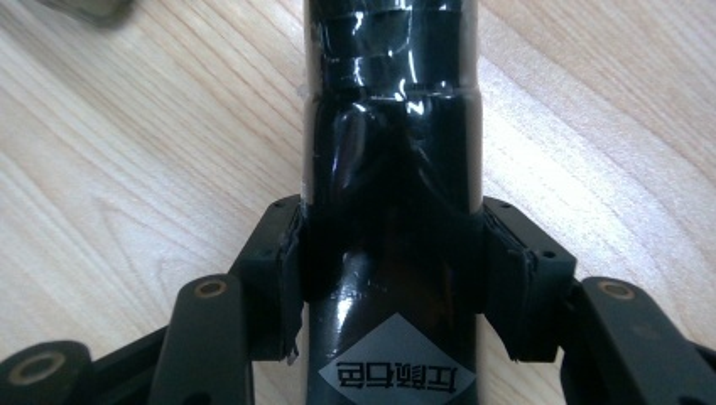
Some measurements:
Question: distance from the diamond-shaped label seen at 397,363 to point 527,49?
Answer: about 9.7 cm

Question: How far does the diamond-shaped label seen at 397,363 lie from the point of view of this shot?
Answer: about 7.5 cm

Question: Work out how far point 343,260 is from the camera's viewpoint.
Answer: about 7.6 cm

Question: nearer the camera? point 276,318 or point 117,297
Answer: point 276,318

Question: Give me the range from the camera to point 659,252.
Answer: about 11.1 cm

